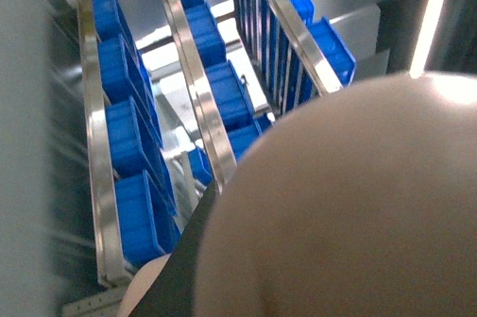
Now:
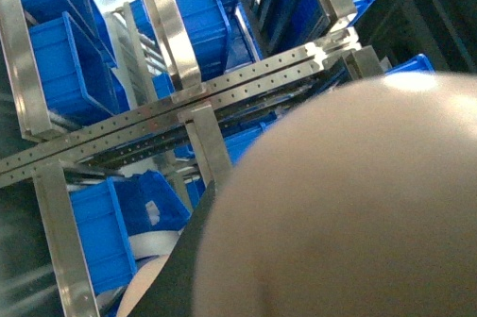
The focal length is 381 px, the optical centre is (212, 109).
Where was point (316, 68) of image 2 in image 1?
hidden
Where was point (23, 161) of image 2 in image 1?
[92, 306]
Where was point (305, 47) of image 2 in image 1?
hidden
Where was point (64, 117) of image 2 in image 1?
[133, 264]
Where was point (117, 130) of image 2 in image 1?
hidden
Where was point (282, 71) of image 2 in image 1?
hidden
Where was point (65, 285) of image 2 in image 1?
out of view
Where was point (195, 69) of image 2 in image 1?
hidden
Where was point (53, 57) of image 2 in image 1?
[131, 208]
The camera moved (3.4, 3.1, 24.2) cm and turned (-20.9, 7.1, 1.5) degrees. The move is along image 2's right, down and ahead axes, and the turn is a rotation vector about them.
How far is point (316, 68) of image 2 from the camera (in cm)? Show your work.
Same point in image 1: hidden, so can't triangulate
Depth ~ 133.6 cm
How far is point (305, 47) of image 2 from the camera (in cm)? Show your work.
Same point in image 1: hidden, so can't triangulate
Depth ~ 134.7 cm
